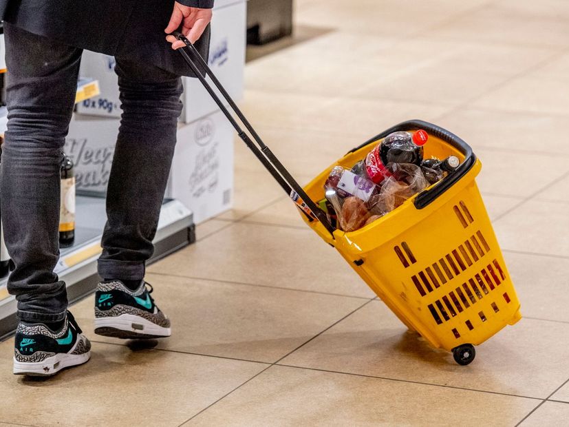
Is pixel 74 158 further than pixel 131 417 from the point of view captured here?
Yes

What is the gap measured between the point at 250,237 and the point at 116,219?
7.02 ft

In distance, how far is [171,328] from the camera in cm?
579

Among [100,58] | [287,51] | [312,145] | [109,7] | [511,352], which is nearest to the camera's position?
[109,7]

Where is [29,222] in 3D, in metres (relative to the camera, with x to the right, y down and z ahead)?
(-0.58, 0.02, 4.82)

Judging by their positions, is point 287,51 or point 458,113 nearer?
point 458,113

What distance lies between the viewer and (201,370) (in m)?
5.25

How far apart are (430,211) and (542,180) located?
12.9ft

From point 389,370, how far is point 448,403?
0.37 meters

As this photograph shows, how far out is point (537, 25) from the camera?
1613cm

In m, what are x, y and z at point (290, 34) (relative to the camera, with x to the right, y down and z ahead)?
(0.04, -1.28, 15.15)

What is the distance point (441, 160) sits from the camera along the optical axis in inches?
209

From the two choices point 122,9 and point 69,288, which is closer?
point 122,9

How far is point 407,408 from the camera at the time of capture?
4.90 metres

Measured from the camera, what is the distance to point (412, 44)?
14.6m

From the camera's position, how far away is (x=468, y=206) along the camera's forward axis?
5002mm

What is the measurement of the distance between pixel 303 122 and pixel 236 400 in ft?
18.7

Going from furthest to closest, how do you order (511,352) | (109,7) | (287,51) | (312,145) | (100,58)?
(287,51) > (312,145) > (100,58) > (511,352) > (109,7)

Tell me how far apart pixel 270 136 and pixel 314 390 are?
16.5 feet

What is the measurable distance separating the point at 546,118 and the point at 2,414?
6360mm

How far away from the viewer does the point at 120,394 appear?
16.2ft

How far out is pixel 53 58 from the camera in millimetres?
4675

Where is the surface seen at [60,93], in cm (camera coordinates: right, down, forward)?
(-50, -27, 474)
